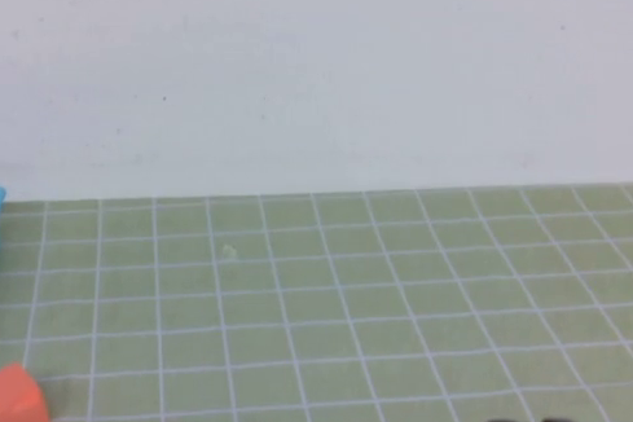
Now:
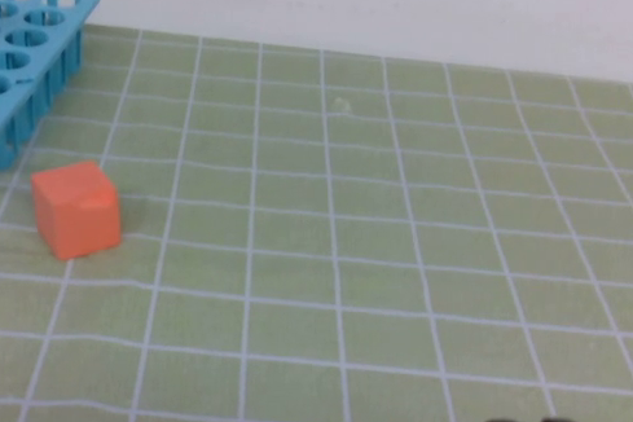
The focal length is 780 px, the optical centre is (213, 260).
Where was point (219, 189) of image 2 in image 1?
[131, 357]
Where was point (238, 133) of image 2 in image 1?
[142, 296]
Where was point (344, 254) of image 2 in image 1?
[241, 404]
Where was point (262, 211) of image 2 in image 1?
[169, 373]
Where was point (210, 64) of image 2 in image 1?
[111, 226]
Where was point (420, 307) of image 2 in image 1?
out of view
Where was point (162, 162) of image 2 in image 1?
[79, 338]
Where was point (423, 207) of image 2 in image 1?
[304, 345]
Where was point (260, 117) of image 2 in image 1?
[160, 275]
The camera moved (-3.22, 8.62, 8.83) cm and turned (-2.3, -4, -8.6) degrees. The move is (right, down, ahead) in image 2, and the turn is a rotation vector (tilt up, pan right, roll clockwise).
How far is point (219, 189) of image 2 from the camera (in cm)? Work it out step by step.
Match in image 1: (131, 357)
Lens distortion: small
Without the rotation = (131, 357) rotated by (2.3, 4, 8.6) degrees = (175, 316)
Parallax in y = 316 − 189 = 127 px
Pixels from centre = 316 − 260 = 56 px
Depth = (focal length × move down − pixels from centre × move ahead) / parallax = (780 × 8.62 − 56 × 8.83) / 127 = (6723.6 − 494.48) / 127 = 6229.12 / 127 = 49.0 cm
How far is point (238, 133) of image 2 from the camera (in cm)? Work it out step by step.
Match in image 1: (142, 296)
Lens distortion: small
Without the rotation = (142, 296) rotated by (2.3, 4, 8.6) degrees = (194, 258)
Parallax in y = 258 − 133 = 125 px
Pixels from centre = 258 − 260 = -2 px
Depth = (focal length × move down − pixels from centre × move ahead) / parallax = (780 × 8.62 − (-2) × 8.83) / 125 = (6723.6 − (-17.66)) / 125 = 6741.26 / 125 = 53.9 cm
